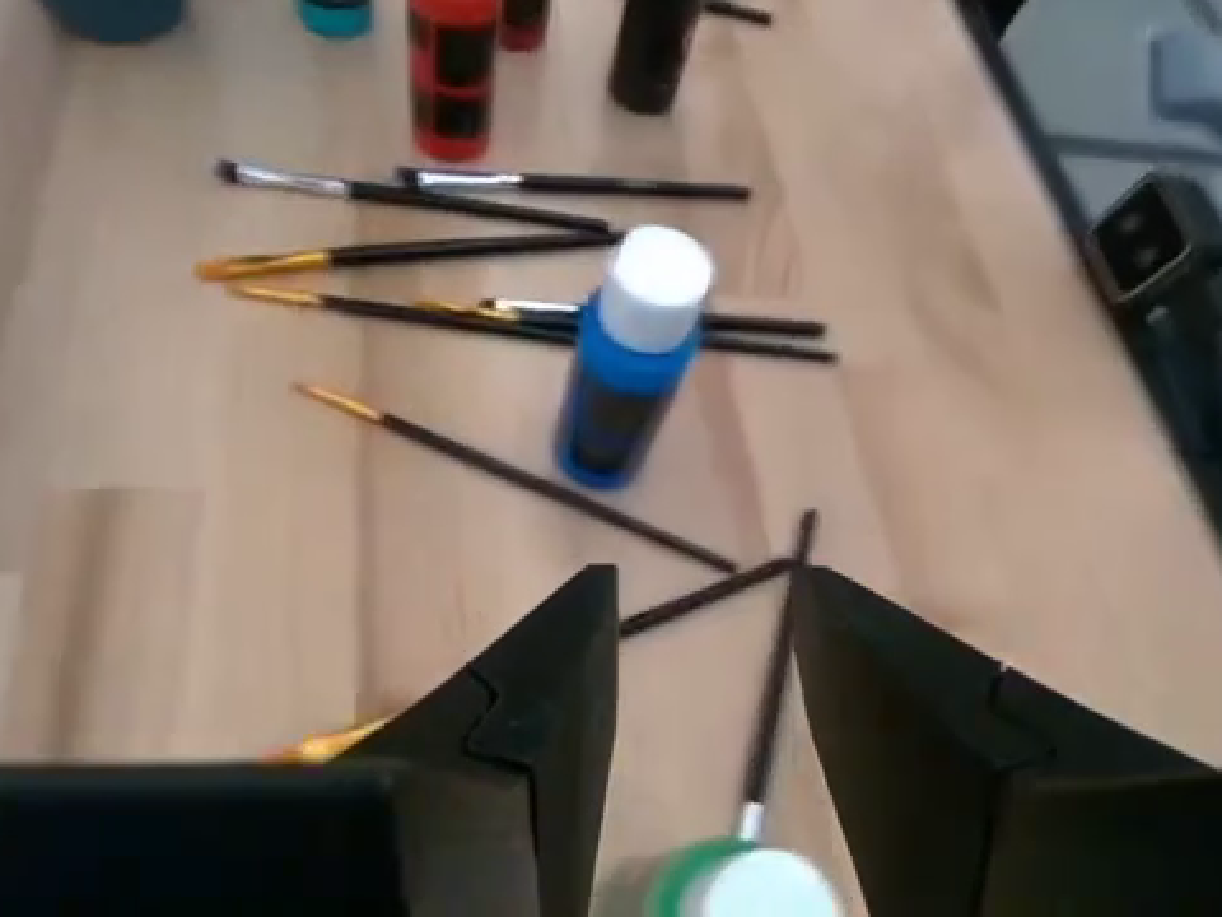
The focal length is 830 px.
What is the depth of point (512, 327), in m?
0.31
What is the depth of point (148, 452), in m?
0.26
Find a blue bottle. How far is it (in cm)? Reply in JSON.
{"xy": [642, 309], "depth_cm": 20.3}
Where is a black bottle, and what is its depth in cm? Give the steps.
Position in the image: (660, 54)
Edge pixels: (618, 45), (685, 60)
Span in pixels = sqrt((685 - 618)^2 + (60 - 45)^2) = 69 px
Actual span ≈ 3.0 cm
Distance from the camera = focal length * actual span / span in pixels = 830 * 3.0 / 69 = 36.1 cm
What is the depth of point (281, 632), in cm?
23.9
